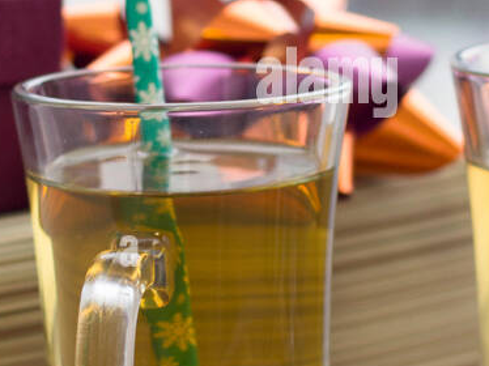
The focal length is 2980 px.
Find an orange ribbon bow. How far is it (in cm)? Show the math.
Location: (305, 35)
Opposite edges: (76, 7), (458, 137)
Apparent span = √((458 − 76)² + (137 − 7)²) = 404 px
True span ≈ 10.6 cm
Distance = focal length × true span / apparent span = 2980 × 10.6 / 404 = 78.2 cm
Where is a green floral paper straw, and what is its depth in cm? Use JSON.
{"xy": [153, 128], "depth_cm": 65.6}
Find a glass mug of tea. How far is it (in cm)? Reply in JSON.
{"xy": [254, 362], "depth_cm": 66.2}
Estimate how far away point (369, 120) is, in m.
0.772
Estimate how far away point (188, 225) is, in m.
0.656
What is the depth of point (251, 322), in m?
0.661
